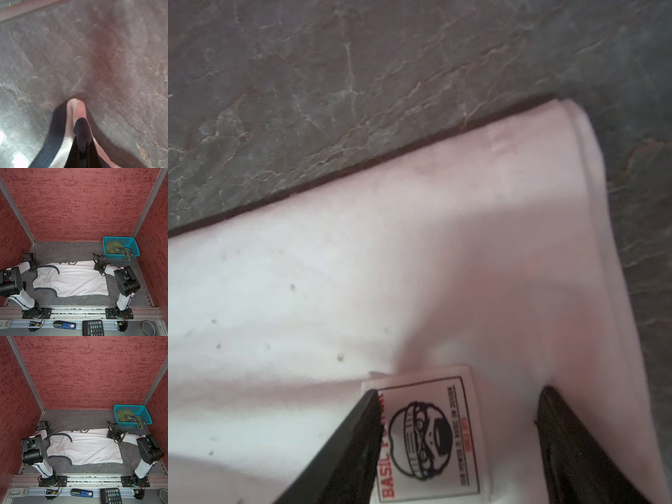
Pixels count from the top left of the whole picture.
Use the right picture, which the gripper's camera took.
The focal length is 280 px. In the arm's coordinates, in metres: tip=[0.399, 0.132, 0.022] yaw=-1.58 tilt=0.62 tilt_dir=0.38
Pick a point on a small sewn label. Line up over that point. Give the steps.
Small sewn label: pixel (432, 435)
Spot straight below the gripper: (456, 400)
Gap right in the picture: about -0.008 m
Gap up in the picture: about -0.012 m
Picture right, in the arm's axes = (cos(yaw), sin(yaw)) = (cos(-1.58), sin(-1.58)) = (-0.009, -1.000)
Picture up, in the arm's axes = (-sin(yaw), cos(yaw)) = (1.000, -0.009)
Move = gap right * picture right + gap up * picture up = -0.008 * (-0.009, -1.000) + (-0.012) * (1.000, -0.009) = (-0.012, 0.008) m
Target = tip + move = (0.399, 0.132) + (-0.012, 0.008) = (0.387, 0.140) m
Length of the move = sqrt((-0.012)^2 + 0.008^2) = 0.014 m
Lined up to begin with (within 0.02 m)? 0.014 < 0.02, so yes
